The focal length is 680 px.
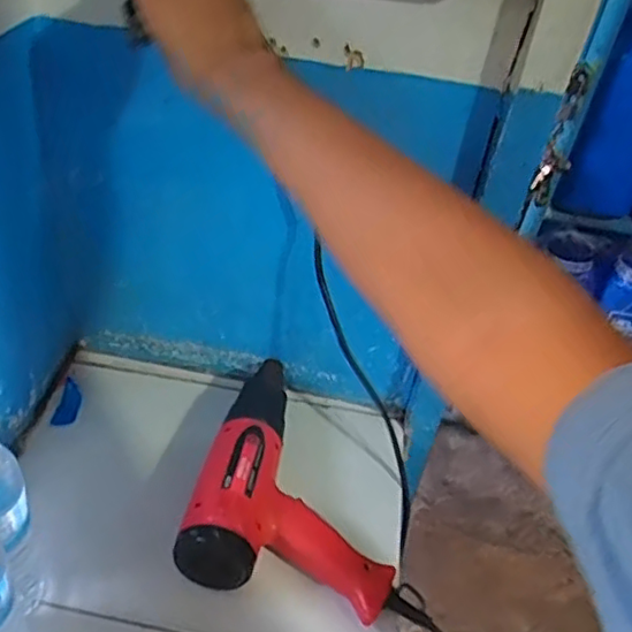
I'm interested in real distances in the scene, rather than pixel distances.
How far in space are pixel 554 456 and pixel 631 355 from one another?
5.3cm

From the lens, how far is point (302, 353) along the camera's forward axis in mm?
796

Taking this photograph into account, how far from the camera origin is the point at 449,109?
0.587m

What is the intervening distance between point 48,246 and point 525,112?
47.6 cm

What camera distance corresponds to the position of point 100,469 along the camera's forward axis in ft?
2.309

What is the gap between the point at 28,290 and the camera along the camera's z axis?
678 mm

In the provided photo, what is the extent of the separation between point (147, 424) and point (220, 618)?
0.232m

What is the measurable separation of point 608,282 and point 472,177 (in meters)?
1.424

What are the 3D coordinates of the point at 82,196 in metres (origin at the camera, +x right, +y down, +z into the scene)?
(-0.244, -0.125, 0.699)

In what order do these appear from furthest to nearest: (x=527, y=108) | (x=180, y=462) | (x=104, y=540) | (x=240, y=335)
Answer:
(x=240, y=335) → (x=180, y=462) → (x=104, y=540) → (x=527, y=108)

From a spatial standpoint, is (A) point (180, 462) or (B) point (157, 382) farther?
(B) point (157, 382)

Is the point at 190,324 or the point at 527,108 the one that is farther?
the point at 190,324

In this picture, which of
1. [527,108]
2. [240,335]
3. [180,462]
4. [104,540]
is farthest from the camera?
[240,335]

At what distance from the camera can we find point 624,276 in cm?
188.3

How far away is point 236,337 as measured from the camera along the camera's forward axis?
0.800 meters

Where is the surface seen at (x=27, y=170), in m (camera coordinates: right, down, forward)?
(-0.273, -0.137, 0.629)

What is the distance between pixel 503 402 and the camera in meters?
0.275

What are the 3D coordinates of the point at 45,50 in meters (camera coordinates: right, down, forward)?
(-0.240, -0.236, 0.591)

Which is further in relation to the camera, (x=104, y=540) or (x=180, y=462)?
(x=180, y=462)

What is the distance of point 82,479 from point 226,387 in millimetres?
190

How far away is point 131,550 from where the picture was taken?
0.645 metres

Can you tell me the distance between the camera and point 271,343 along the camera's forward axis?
796mm

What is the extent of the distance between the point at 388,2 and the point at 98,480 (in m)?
0.524
